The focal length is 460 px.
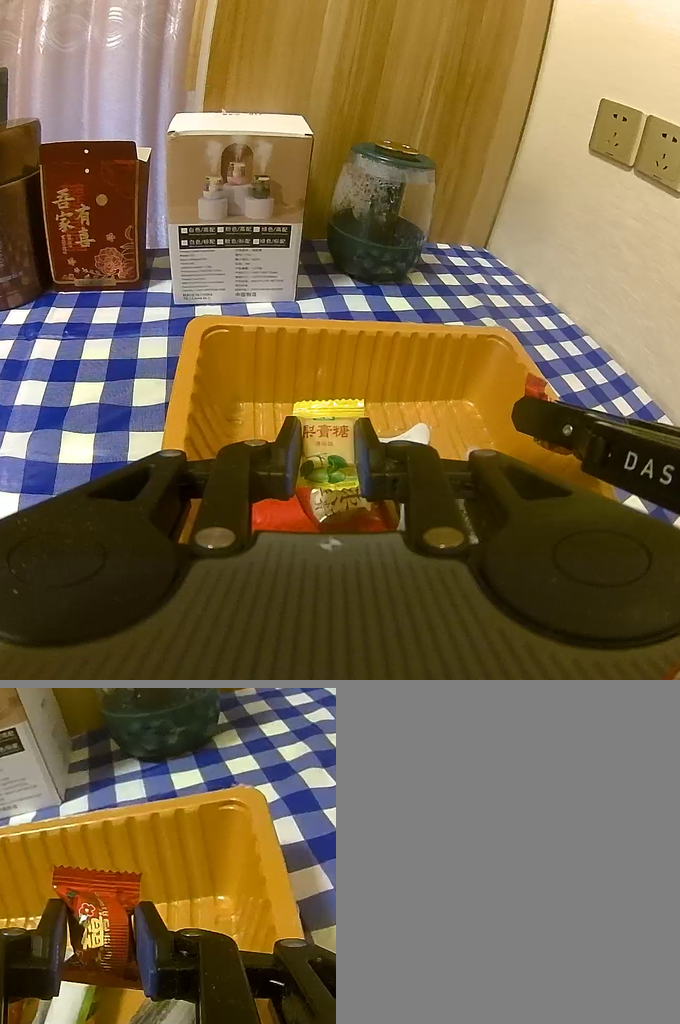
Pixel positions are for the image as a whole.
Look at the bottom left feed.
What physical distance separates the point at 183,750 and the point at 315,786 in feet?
0.47

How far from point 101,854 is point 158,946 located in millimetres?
203

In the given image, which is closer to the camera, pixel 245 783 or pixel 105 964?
pixel 105 964

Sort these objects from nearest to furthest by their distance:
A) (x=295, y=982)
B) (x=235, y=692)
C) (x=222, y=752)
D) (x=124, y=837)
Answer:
(x=295, y=982) < (x=124, y=837) < (x=222, y=752) < (x=235, y=692)

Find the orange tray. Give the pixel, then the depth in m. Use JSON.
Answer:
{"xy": [77, 831], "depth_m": 0.295}

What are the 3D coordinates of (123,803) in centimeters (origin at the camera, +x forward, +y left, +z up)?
(41.7, 4.0, 4.7)

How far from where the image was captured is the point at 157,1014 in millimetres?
224

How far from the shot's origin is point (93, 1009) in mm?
240

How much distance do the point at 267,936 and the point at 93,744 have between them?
1.234ft

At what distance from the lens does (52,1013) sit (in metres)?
0.23

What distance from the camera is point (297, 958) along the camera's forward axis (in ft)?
0.29

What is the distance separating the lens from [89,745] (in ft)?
1.72

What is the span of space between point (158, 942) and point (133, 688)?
13.66 inches

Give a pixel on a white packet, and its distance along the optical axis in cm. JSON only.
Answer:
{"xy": [64, 1017], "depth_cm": 22.9}

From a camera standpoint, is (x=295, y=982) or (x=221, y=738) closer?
(x=295, y=982)

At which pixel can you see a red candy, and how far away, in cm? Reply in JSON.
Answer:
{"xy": [99, 918], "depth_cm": 13.7}

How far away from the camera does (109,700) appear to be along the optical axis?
0.43 metres

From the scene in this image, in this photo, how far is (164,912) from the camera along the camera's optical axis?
12.12 inches

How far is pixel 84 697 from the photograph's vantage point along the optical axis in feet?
1.71

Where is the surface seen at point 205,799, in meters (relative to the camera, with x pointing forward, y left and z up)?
(0.285, -0.023, 0.034)
